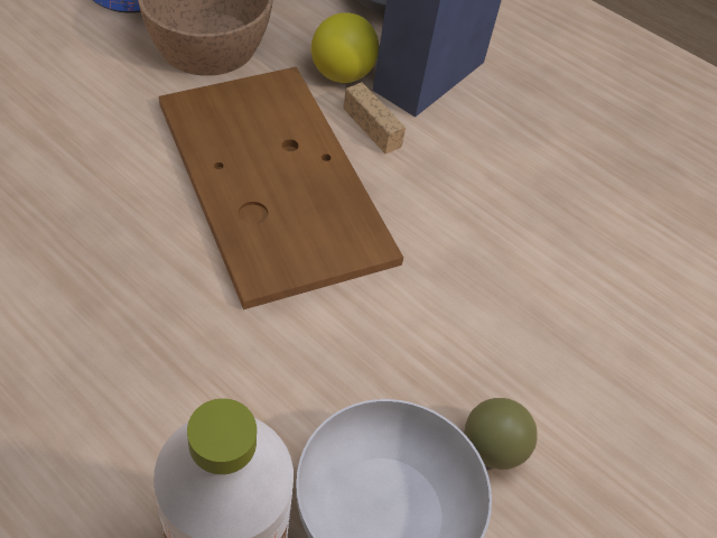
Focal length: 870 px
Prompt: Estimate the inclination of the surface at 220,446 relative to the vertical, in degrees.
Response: 90

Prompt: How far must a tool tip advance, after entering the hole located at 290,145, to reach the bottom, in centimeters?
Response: 0.8

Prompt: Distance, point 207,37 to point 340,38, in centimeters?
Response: 10.6

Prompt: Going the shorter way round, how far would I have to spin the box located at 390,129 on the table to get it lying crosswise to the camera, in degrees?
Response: 56

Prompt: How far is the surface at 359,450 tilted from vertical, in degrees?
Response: 50

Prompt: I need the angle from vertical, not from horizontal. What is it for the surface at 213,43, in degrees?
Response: 6

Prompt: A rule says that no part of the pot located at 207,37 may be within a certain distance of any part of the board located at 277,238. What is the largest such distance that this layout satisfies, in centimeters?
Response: 1.5

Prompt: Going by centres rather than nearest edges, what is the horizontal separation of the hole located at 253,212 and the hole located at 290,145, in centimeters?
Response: 7.6

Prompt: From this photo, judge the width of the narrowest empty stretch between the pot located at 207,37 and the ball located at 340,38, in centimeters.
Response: 4.0

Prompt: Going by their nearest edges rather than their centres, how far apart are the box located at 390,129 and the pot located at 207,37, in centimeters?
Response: 8.7

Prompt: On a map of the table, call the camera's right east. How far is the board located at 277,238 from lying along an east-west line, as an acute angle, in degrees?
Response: 67

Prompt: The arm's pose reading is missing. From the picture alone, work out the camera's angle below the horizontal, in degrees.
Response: 52

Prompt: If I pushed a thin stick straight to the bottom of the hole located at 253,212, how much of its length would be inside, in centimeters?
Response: 0.4

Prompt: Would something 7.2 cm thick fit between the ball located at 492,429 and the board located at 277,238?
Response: yes

